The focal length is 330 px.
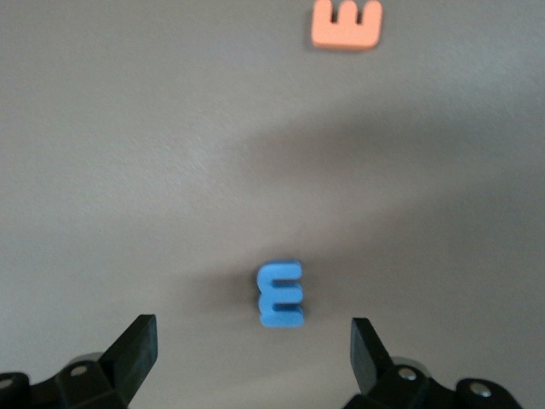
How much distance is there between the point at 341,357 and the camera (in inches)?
7.57

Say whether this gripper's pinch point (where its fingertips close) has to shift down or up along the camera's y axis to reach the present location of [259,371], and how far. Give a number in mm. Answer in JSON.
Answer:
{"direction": "down", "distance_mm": 37}

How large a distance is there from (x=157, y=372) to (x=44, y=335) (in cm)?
7.6

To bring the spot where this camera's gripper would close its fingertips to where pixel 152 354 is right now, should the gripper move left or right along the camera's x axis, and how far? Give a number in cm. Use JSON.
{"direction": "left", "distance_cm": 4.4}

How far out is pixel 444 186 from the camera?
17.1cm

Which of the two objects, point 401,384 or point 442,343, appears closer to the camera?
point 401,384

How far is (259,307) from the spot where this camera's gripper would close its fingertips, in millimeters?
28

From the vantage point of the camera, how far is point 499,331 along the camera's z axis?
7.15 inches

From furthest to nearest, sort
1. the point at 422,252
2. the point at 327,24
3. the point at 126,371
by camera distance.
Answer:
the point at 422,252
the point at 327,24
the point at 126,371

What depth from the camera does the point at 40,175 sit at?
18.9 cm

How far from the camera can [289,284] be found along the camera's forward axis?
18.6 centimetres

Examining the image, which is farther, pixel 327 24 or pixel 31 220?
pixel 31 220

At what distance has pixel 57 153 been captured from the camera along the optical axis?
186mm

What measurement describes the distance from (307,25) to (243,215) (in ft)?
0.337

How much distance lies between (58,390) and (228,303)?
0.103m

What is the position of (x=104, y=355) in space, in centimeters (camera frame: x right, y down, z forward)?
(-6.1, 5.2, 11.6)

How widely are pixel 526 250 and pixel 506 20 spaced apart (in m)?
0.115

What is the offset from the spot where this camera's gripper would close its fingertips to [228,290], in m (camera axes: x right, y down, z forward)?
(-0.017, -0.015, 0.027)

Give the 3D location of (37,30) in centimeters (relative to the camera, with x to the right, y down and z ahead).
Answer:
(-12.7, -9.5, 17.5)

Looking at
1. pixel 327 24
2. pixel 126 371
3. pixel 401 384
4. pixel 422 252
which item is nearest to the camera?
pixel 401 384

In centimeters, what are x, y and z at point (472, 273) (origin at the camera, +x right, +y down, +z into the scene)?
(10.7, 3.5, 17.7)

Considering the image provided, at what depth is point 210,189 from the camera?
182 millimetres

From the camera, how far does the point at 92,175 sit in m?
0.186

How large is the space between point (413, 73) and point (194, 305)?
0.569ft

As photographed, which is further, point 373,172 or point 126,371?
point 373,172

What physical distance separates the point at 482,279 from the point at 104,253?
0.214 meters

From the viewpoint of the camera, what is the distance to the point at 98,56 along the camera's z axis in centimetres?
17.5
